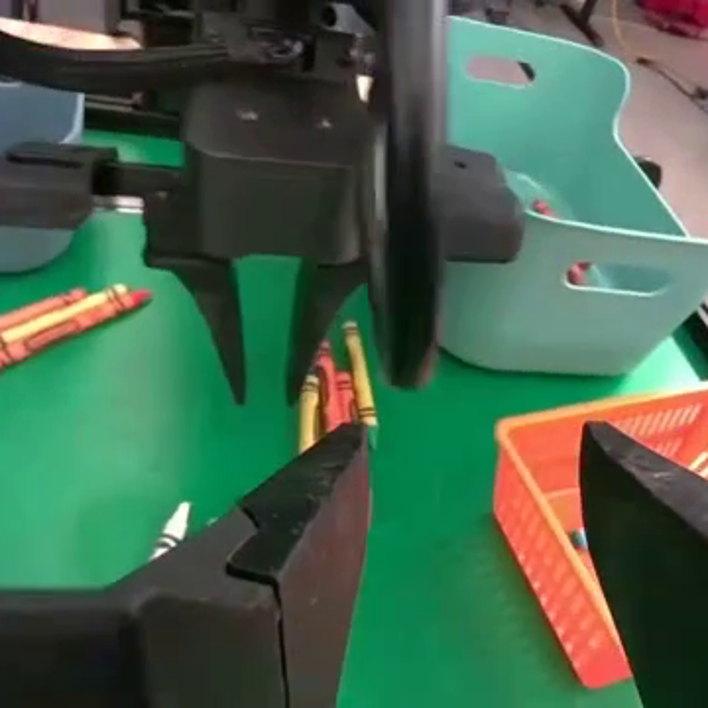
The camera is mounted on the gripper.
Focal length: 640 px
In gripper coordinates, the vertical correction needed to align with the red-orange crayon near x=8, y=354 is 5.4 centimeters down.
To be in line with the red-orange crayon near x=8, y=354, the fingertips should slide 21.1 centimeters left.
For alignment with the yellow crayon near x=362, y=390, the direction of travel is left.
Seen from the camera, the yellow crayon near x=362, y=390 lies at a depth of 34.0 centimeters.
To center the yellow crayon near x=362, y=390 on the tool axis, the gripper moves 4.5 centimeters left and 8.5 centimeters down.
